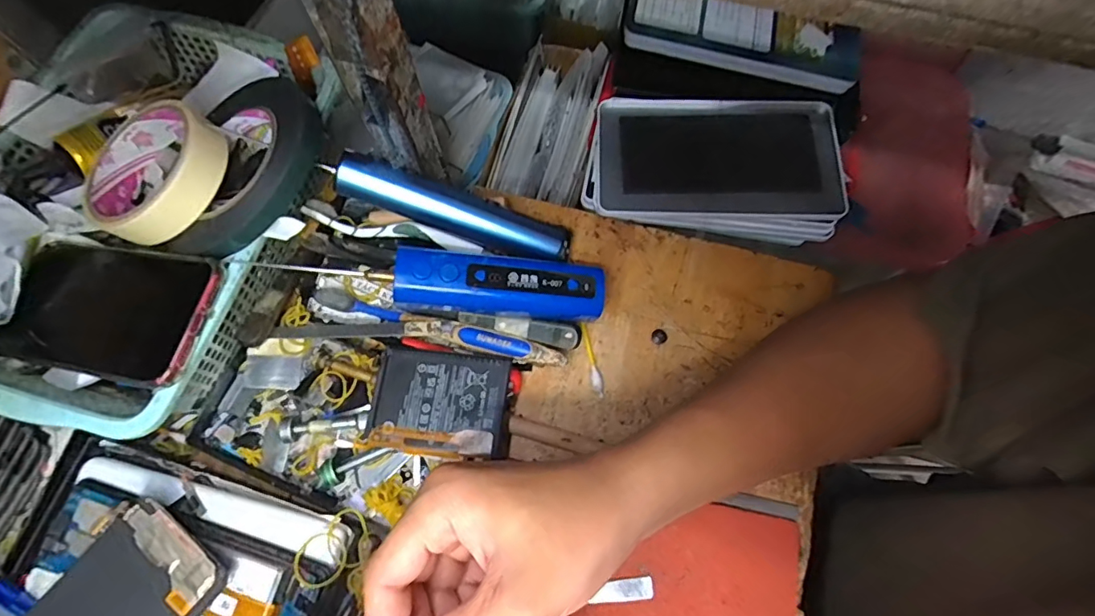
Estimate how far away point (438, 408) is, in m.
0.317
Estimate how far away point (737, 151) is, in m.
0.384
